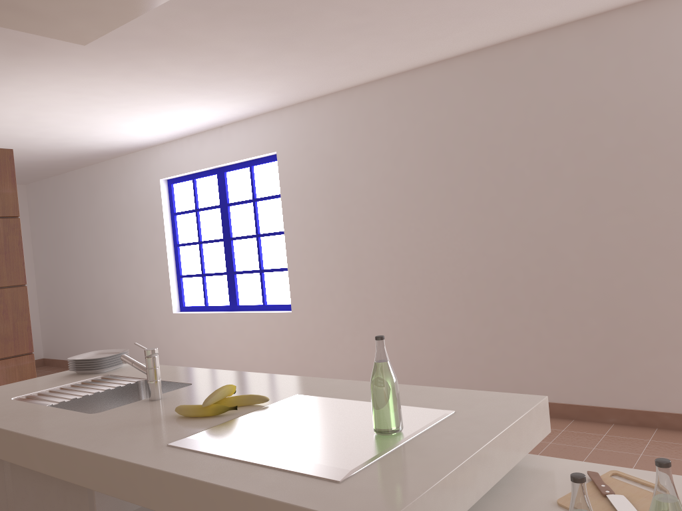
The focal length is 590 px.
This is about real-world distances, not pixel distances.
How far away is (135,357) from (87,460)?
18.4 feet

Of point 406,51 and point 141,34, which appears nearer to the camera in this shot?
point 141,34

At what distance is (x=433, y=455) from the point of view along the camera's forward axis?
4.07ft

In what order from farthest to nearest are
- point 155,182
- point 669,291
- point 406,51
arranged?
point 155,182
point 406,51
point 669,291

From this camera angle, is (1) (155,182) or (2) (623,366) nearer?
(2) (623,366)

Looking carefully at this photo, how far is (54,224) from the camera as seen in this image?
7691 millimetres

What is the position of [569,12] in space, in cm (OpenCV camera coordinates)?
(134, -143, 347)

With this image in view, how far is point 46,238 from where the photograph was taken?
25.8ft

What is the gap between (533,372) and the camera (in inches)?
156

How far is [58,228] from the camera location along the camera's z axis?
7.64 meters

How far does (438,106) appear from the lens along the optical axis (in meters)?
4.24

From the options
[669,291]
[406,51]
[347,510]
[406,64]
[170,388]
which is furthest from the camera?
[406,64]

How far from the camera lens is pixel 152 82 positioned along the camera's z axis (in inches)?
160

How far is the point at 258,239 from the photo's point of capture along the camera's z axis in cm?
558

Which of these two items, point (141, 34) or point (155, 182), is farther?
point (155, 182)

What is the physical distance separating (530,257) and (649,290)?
73 cm

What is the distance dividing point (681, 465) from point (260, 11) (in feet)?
10.3

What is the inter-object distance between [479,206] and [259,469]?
3.17 meters

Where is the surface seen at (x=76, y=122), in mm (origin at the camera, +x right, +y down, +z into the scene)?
(-2227, -1118, 4969)

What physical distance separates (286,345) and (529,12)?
3.33 metres

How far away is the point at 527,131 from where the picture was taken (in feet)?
12.7

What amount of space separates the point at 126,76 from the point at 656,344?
146 inches

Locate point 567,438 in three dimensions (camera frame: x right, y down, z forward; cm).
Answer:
(134, 108, 348)
